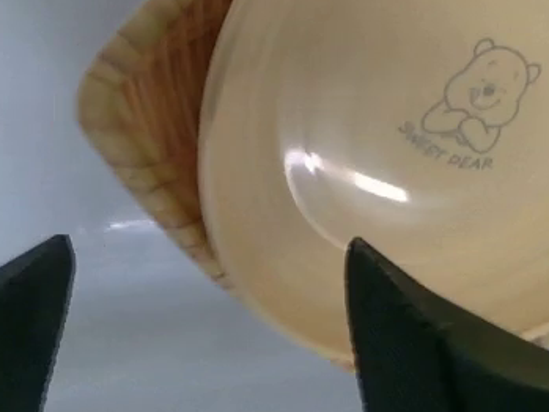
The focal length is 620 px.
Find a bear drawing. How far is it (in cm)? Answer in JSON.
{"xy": [478, 104], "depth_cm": 20.8}
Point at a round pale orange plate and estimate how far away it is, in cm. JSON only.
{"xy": [472, 73], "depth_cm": 20.1}
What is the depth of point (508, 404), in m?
0.060
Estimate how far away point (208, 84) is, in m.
0.166
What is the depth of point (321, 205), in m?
0.207
